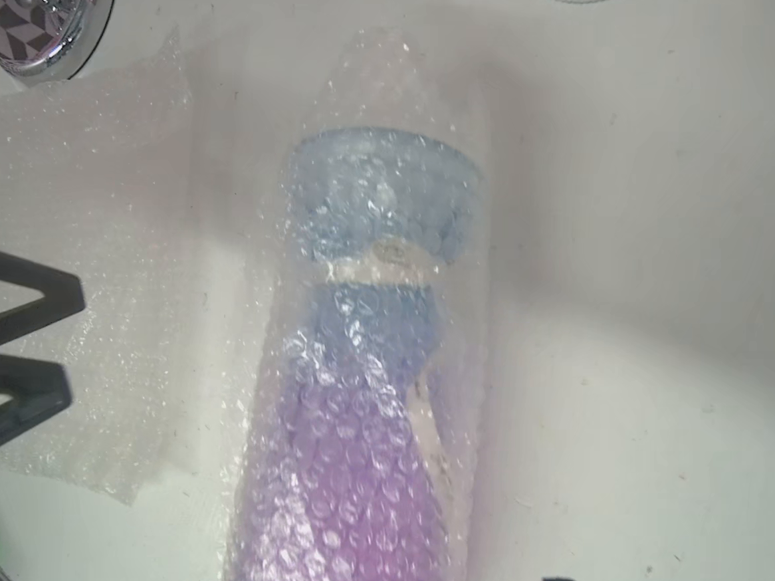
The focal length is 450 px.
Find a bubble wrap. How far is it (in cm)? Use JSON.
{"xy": [48, 174], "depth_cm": 38.9}
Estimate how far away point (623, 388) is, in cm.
22.0
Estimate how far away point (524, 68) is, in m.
0.250
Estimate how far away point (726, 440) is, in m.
0.203
